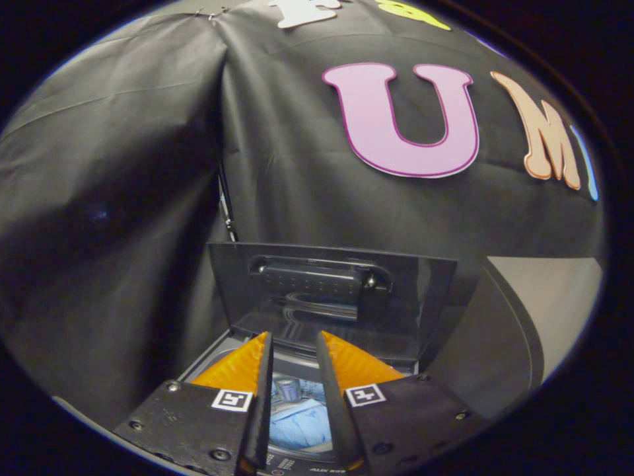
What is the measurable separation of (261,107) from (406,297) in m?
0.499

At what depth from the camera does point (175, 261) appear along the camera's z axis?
37.9 centimetres

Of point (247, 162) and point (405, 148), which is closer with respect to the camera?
point (405, 148)

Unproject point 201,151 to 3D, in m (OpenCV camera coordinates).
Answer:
(-0.239, -0.218, 0.380)

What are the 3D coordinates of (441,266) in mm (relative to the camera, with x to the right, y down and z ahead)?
(141, 34, 214)

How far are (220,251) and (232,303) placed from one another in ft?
0.336

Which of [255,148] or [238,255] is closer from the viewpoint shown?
[238,255]

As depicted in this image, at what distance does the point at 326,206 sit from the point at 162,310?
436mm

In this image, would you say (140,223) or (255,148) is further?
(255,148)

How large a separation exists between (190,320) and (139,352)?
16.3 centimetres

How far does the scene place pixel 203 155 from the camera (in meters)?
0.389

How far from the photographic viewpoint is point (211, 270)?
18.39 inches

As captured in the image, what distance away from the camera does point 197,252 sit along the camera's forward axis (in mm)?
432

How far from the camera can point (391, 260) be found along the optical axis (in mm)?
231

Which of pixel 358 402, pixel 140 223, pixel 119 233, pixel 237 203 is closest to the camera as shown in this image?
pixel 358 402

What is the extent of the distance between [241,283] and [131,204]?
26.7 centimetres

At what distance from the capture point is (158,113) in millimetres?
261

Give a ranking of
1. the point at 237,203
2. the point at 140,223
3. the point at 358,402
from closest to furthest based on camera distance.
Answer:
the point at 358,402 → the point at 140,223 → the point at 237,203

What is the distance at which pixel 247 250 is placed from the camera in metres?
0.267

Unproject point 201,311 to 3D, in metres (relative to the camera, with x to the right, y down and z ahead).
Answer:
(-0.269, 0.197, 0.431)

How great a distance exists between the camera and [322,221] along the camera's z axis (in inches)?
18.55

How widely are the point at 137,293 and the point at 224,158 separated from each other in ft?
1.246

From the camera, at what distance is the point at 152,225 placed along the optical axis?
326mm
